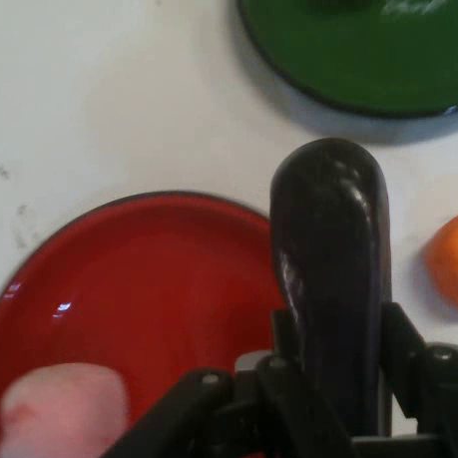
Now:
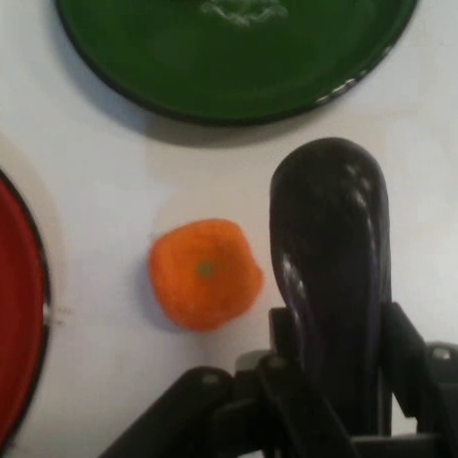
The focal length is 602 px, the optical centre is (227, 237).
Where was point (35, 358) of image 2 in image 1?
hidden
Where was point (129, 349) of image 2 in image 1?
hidden
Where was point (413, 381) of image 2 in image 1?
on the gripper
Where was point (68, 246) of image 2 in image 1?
hidden
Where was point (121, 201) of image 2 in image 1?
hidden
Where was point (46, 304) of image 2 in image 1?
hidden
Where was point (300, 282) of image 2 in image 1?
moved
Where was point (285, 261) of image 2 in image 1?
moved
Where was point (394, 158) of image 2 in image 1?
out of view
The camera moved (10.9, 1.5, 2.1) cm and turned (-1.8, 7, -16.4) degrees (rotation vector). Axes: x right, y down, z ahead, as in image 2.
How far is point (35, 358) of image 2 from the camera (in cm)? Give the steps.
Same point in image 1: hidden, so can't triangulate
Estimated depth ~ 31.2 cm
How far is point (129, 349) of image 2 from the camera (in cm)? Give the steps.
Same point in image 1: hidden, so can't triangulate
Estimated depth ~ 34.2 cm
